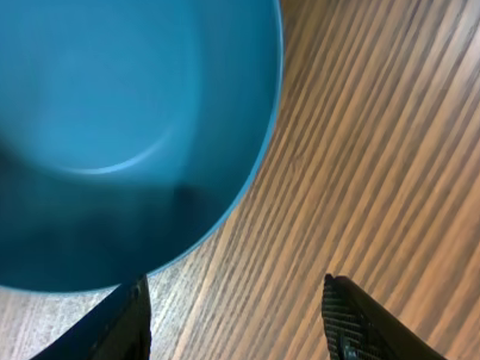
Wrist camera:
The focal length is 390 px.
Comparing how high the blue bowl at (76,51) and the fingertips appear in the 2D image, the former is higher.
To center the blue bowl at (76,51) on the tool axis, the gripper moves 86 millimeters left and 36 millimeters up.
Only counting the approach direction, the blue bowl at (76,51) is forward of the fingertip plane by 123 millimeters.
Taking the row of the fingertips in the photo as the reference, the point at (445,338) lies below it.
